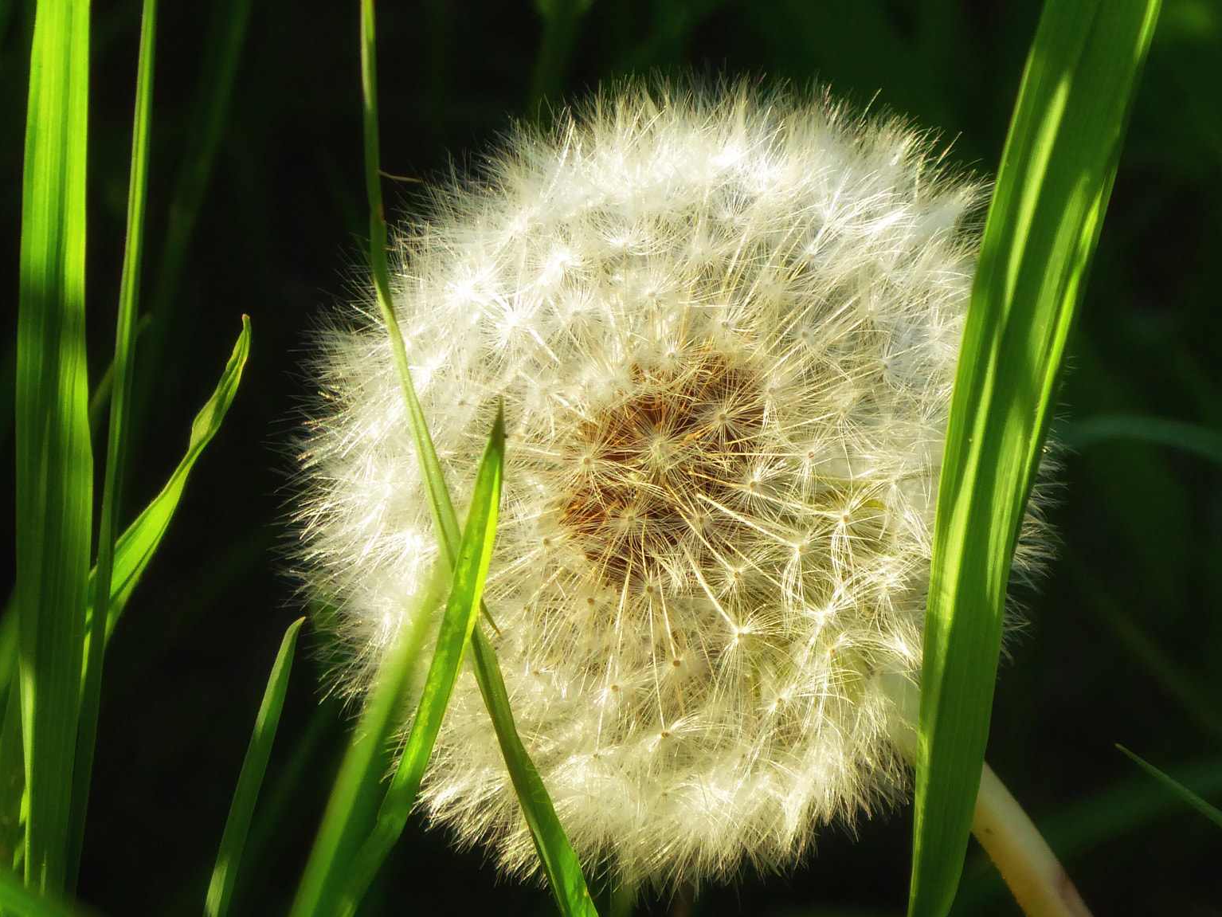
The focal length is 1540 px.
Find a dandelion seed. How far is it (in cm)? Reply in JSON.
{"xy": [666, 465], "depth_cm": 8.7}
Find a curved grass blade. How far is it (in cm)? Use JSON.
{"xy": [170, 495], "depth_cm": 8.4}
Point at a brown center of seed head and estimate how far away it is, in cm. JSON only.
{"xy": [666, 470], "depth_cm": 8.7}
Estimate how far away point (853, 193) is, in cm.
9.4
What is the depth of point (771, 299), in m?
0.090
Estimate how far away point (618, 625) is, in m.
0.086
